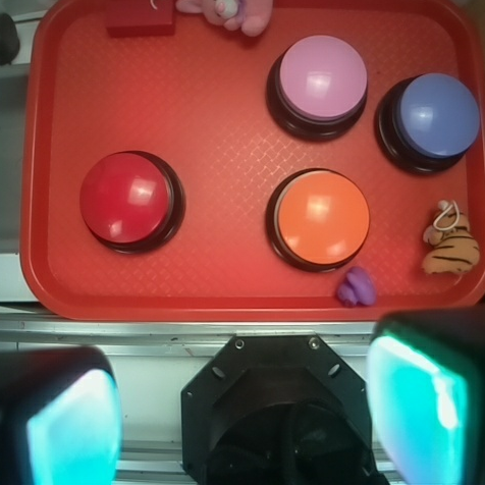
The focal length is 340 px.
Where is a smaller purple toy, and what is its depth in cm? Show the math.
Location: (357, 290)
Endpoints: (354, 267), (358, 303)
Size in the image = √((358 - 354)² + (303 - 267)²) = 36 px
Real size ≈ 3.1 cm
Depth = focal length · real size / size in the image = 340 · 3.1 / 36 = 29.3 cm
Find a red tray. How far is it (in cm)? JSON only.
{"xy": [179, 97], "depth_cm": 30.1}
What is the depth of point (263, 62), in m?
0.30
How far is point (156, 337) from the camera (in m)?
0.29
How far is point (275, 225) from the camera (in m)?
0.27
